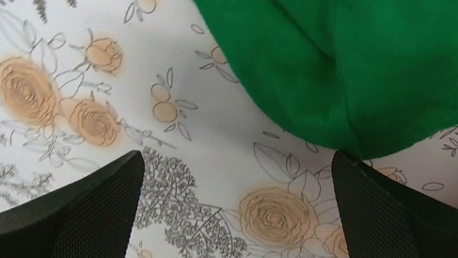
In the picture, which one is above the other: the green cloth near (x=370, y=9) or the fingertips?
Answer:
the green cloth near (x=370, y=9)
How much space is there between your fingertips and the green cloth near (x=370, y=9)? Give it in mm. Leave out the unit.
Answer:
75
